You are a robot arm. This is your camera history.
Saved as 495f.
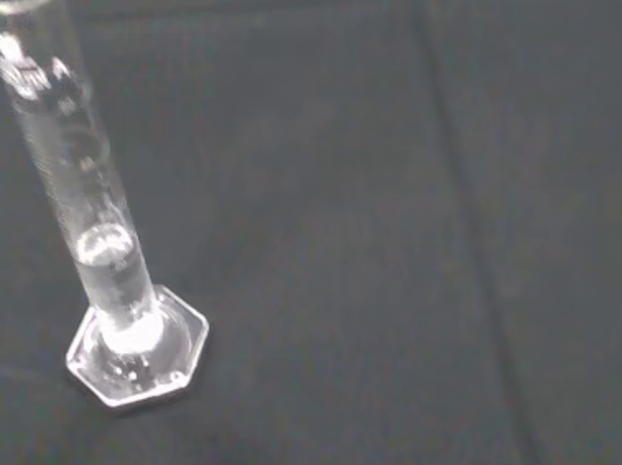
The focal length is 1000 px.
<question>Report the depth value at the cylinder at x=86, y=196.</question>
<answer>About 36.2 cm</answer>
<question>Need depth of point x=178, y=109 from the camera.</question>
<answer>About 55.6 cm</answer>
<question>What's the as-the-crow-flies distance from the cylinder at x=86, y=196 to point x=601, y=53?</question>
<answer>About 33.0 cm</answer>
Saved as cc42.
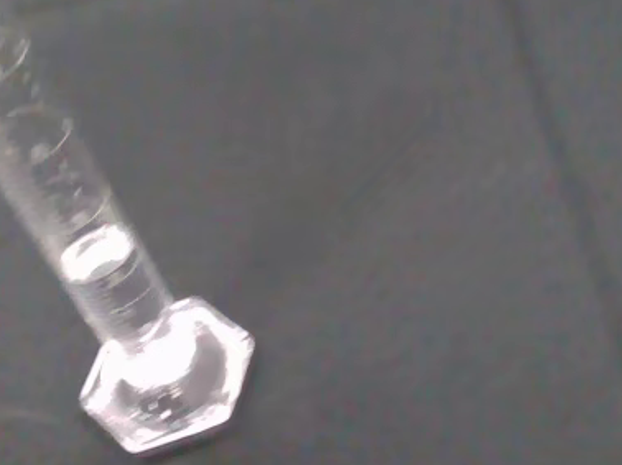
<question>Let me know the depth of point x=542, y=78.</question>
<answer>About 43.1 cm</answer>
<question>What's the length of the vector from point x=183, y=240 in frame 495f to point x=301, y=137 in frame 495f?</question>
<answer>About 9.1 cm</answer>
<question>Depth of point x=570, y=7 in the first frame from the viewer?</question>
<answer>About 59.5 cm</answer>
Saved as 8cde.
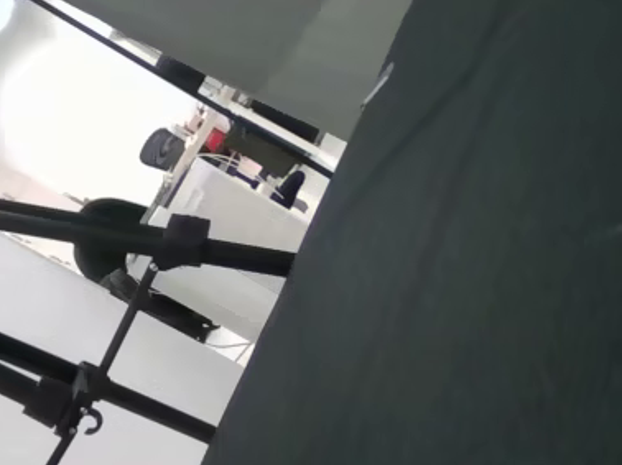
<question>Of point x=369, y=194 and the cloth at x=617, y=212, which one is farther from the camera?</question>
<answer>Point x=369, y=194</answer>
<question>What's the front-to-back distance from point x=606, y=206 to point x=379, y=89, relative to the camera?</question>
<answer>About 47.9 cm</answer>
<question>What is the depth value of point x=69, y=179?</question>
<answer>About 714.9 cm</answer>
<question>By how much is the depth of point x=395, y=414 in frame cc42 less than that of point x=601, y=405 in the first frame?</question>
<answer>7.9 cm</answer>
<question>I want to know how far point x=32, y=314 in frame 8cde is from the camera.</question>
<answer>About 260.9 cm</answer>
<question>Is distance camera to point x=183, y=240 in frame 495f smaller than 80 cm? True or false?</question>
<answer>True</answer>
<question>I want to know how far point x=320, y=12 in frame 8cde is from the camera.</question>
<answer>About 212.4 cm</answer>
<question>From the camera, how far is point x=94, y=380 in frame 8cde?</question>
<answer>About 82.6 cm</answer>
